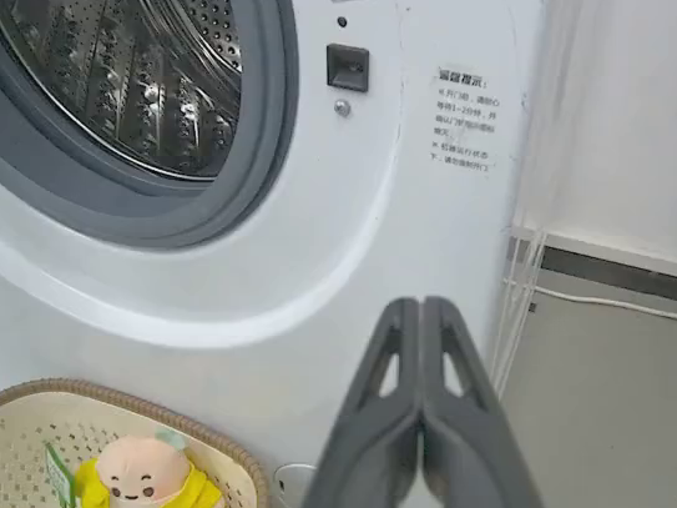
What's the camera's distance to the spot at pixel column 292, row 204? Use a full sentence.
The spot at pixel column 292, row 204 is at a depth of 39.1 centimetres.
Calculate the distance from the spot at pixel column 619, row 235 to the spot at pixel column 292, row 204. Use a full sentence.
The actual distance between the spot at pixel column 619, row 235 and the spot at pixel column 292, row 204 is close to 62.8 centimetres.
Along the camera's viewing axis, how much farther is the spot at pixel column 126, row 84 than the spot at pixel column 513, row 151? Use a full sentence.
Compared with the spot at pixel column 513, row 151, the spot at pixel column 126, row 84 is farther from the lens by 30.9 centimetres.
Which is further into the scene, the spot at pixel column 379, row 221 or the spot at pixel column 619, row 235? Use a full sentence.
Depth comparison of the spot at pixel column 379, row 221 and the spot at pixel column 619, row 235: the farther is the spot at pixel column 619, row 235.
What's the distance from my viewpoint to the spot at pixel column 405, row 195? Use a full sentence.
From the viewpoint of this photo, the spot at pixel column 405, row 195 is 32.4 centimetres away.
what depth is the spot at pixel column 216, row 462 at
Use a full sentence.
Relative to the camera, the spot at pixel column 216, row 462 sits at a depth of 54.4 centimetres.
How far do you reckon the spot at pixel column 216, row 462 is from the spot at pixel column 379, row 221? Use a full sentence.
Measured in 3D, the distance from the spot at pixel column 216, row 462 to the spot at pixel column 379, row 221 is 31.3 centimetres.
